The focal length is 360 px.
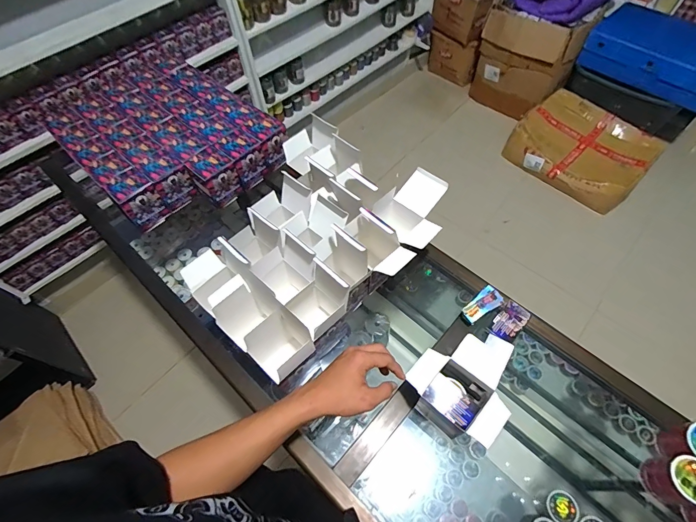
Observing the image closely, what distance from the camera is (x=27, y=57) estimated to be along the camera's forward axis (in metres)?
1.047

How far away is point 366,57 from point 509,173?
3.395ft

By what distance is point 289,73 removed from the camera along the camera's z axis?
1.688m

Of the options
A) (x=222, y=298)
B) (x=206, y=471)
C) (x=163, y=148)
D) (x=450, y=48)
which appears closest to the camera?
(x=206, y=471)

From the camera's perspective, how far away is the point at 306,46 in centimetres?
165.9

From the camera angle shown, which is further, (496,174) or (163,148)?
(496,174)

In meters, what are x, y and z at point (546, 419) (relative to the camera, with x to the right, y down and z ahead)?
(0.594, 0.474, 1.080)

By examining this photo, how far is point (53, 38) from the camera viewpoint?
1.106 metres

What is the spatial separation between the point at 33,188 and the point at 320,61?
132.1 cm

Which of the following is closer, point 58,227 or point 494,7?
point 58,227

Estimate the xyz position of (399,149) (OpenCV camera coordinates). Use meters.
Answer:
(0.302, -0.652, 2.115)

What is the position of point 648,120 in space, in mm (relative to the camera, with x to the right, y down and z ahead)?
(1502, -702, 1802)

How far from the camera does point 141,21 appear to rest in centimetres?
118.8

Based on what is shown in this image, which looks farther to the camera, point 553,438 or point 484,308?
point 553,438

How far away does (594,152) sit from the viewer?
1865 mm

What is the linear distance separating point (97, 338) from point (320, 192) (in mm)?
1560

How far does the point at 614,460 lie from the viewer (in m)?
0.992

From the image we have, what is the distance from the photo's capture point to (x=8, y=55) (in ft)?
3.362

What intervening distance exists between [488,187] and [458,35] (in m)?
0.961

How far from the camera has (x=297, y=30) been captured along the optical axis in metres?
1.591

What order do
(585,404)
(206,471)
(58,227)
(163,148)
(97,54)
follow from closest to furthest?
(206,471) → (163,148) → (585,404) → (97,54) → (58,227)

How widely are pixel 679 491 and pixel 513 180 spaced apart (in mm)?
1815

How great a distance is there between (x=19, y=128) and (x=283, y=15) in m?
1.044
